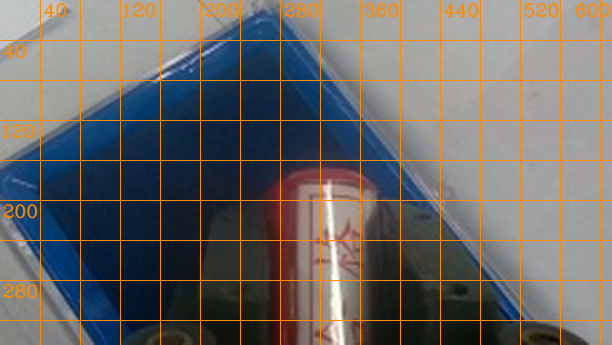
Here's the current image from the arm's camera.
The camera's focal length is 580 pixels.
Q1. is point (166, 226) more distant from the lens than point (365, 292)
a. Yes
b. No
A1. a

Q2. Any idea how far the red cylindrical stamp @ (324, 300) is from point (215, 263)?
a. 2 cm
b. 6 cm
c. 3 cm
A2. a

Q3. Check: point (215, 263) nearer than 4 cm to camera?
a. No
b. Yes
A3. a

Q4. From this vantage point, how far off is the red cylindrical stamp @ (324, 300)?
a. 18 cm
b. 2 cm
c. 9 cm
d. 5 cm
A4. c

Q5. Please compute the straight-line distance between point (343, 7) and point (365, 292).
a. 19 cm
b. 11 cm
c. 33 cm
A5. b

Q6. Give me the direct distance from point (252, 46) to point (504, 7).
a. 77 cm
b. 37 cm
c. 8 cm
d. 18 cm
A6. c

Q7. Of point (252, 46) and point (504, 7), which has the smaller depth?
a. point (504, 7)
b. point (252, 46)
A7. b

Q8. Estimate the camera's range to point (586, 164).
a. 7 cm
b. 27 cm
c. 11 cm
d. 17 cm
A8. d

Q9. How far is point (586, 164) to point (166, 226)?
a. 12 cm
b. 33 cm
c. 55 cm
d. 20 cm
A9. a

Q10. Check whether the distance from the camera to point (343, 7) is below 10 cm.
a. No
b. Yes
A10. a

